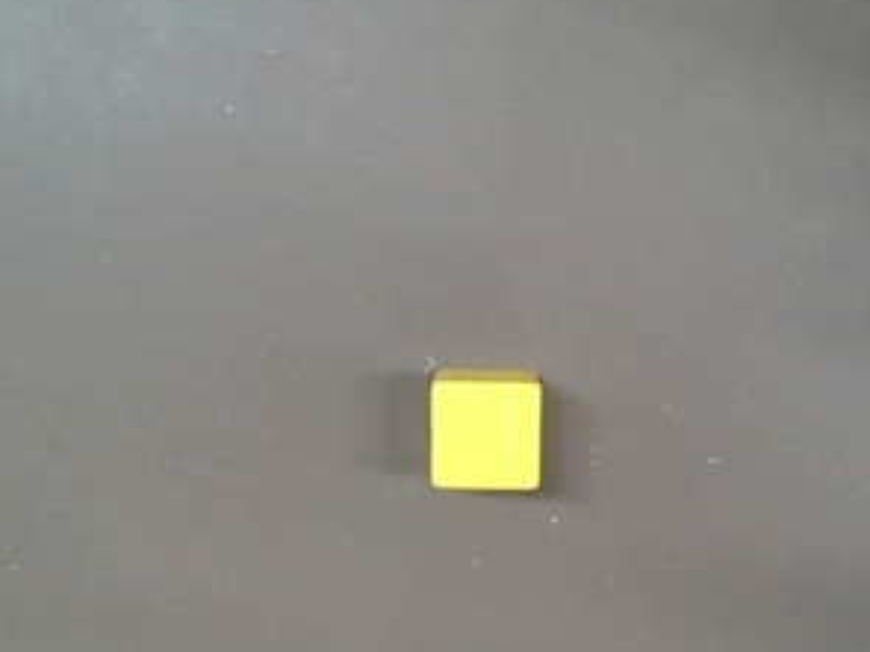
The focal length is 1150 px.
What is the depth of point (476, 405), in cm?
52.0
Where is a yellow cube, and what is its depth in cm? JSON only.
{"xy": [485, 411], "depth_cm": 52.0}
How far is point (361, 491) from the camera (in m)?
0.578
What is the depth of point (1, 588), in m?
0.597
